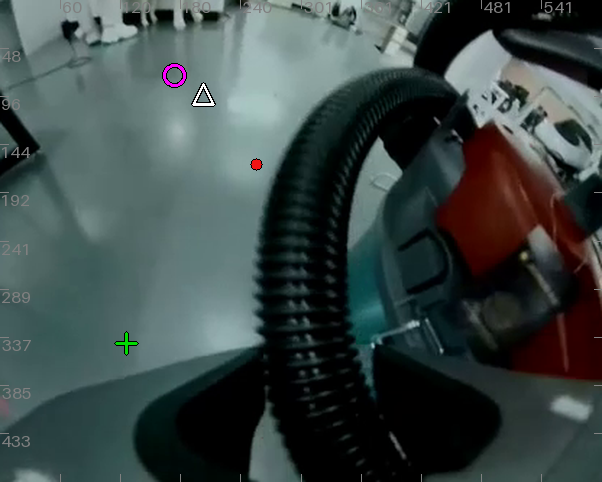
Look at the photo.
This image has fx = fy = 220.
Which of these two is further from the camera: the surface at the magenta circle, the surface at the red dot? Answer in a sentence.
The surface at the magenta circle is further away.

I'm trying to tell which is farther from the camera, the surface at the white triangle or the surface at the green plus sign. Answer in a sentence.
The surface at the white triangle is the more distant one.

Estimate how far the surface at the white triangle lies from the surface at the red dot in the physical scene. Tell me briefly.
roughly 0.475 m

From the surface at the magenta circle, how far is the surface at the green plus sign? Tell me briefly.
About 1.103 m apart.

